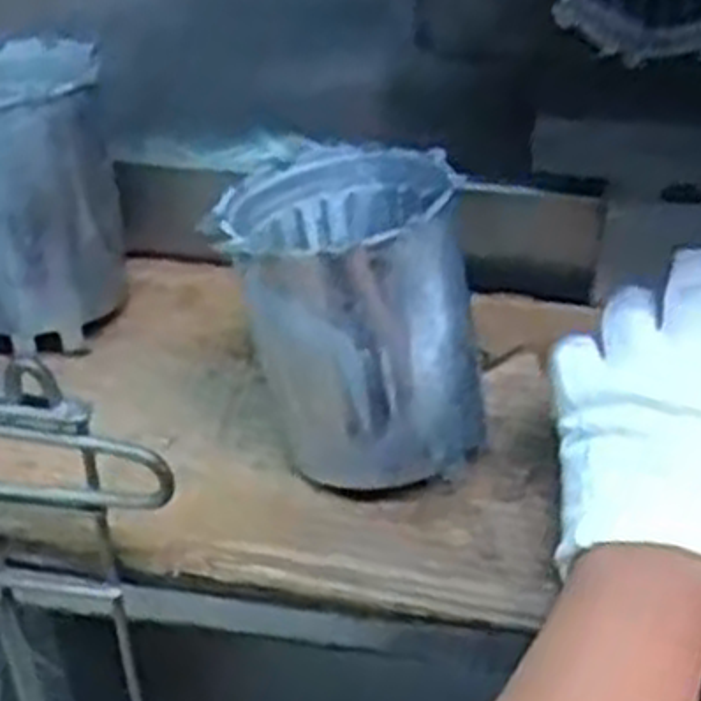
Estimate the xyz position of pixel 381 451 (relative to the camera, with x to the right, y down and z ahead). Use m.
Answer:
(0.012, 0.041, 0.532)

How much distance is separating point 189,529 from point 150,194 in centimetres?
20.4

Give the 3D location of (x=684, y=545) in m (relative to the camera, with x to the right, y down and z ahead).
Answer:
(0.121, 0.071, 0.477)

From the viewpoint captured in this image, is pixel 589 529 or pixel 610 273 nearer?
pixel 589 529

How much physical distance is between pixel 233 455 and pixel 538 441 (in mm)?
134

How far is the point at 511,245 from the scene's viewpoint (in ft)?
2.20

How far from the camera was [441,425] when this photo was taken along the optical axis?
21.24 inches

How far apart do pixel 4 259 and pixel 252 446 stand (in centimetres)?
14.6

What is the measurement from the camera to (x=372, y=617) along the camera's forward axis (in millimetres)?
529

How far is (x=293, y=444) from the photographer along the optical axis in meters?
0.56

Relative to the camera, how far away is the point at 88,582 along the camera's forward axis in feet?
1.77

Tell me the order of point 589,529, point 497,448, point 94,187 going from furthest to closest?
point 94,187, point 497,448, point 589,529

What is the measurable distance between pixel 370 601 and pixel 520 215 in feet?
0.72

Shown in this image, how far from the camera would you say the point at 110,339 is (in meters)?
0.65

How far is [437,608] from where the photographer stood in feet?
1.69

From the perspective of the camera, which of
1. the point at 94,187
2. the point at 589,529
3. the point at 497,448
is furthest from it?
the point at 94,187

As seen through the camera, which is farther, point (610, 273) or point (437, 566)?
point (610, 273)

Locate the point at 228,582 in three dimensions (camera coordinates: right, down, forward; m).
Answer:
(-0.050, 0.094, 0.525)

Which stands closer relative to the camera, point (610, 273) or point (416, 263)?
point (416, 263)

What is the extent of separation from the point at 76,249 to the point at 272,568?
0.20m

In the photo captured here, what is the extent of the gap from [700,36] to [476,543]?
0.25 m

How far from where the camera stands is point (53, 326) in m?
0.62

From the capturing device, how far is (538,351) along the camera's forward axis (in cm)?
62.7
